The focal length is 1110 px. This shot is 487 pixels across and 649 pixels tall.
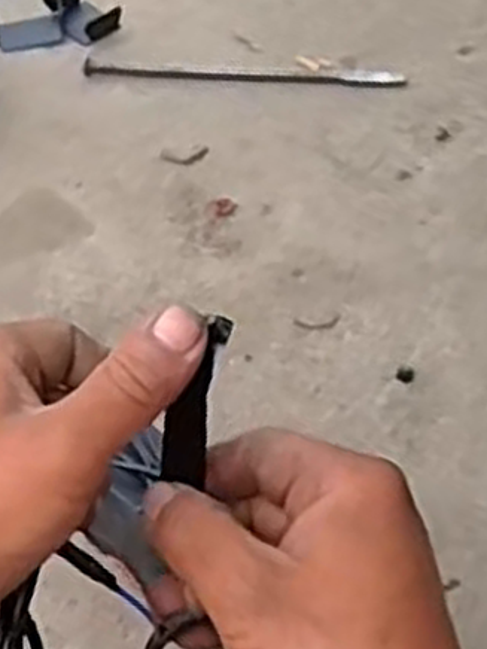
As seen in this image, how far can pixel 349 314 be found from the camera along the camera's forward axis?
3.178ft

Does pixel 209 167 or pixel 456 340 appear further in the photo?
pixel 209 167

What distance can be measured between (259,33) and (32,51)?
24.5 cm

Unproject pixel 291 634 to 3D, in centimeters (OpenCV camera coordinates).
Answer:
(1.3, 8.9, 32.3)

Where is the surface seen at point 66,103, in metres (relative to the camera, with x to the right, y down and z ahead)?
(-0.183, -0.229, 1.126)

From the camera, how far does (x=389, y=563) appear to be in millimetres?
333

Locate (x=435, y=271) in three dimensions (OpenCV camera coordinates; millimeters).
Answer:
(168, -47, 1000)

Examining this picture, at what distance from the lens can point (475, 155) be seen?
3.540ft

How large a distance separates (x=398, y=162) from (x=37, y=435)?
2.654 ft

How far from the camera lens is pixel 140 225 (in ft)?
3.362

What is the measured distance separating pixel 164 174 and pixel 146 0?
26.1 centimetres

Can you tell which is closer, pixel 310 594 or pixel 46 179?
pixel 310 594

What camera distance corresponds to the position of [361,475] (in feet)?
1.149

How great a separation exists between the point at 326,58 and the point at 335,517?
888mm

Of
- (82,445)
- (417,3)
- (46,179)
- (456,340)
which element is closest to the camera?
(82,445)

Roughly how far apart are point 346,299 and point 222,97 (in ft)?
0.908

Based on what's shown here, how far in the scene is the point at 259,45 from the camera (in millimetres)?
1174

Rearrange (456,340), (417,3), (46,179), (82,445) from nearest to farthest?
(82,445) < (456,340) < (46,179) < (417,3)

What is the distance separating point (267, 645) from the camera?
0.324 meters

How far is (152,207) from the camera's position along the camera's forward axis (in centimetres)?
103.7

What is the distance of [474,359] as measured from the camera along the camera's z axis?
37.07 inches

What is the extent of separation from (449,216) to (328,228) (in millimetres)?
111
